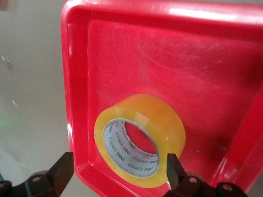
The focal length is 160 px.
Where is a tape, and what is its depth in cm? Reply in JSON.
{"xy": [164, 118], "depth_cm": 17.7}
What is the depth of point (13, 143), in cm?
58.0
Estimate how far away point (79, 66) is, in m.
0.242
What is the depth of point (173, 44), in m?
0.171
